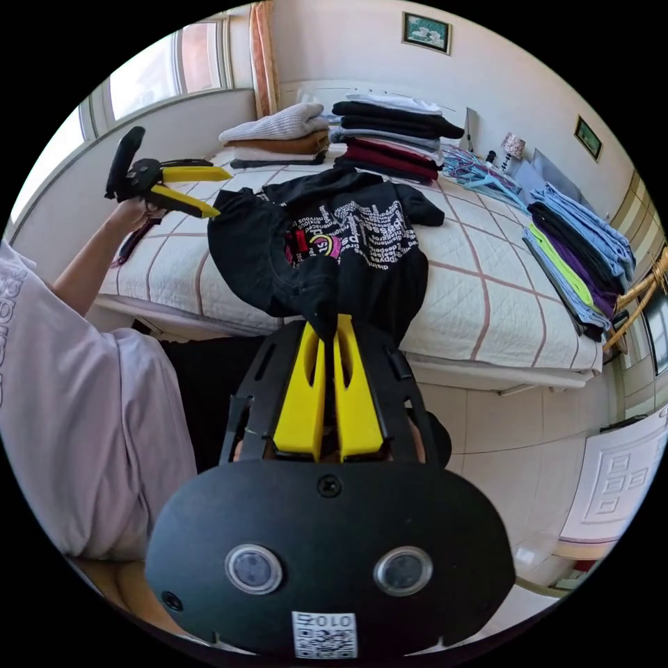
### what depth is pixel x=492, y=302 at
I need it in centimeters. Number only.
28.1

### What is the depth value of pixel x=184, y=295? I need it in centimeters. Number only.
32.5

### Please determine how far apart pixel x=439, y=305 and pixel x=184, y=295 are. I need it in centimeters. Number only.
47.6

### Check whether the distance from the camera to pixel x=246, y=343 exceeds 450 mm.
no

